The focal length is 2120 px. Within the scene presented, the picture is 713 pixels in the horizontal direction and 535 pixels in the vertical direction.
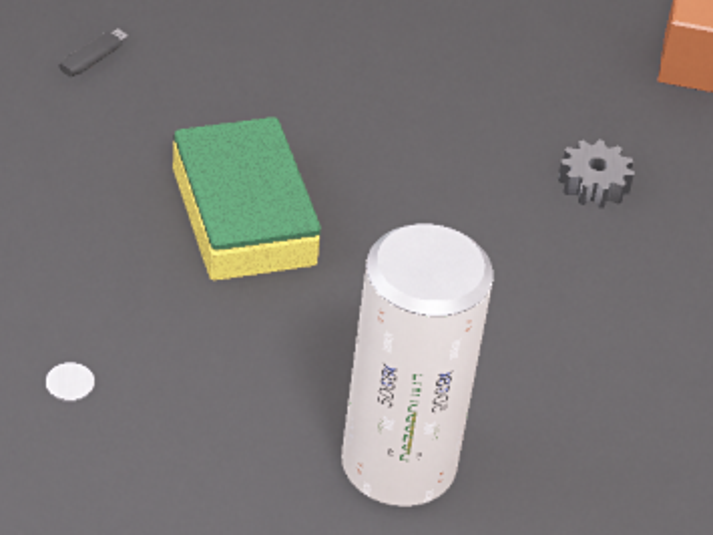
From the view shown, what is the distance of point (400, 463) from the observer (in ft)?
3.067

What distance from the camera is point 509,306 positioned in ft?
3.465

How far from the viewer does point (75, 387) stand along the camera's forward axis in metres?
0.991

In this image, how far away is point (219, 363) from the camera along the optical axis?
101.3 centimetres

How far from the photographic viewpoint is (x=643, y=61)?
3.940 feet

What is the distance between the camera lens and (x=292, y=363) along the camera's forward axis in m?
1.017

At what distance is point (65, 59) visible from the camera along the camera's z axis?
114.9 cm
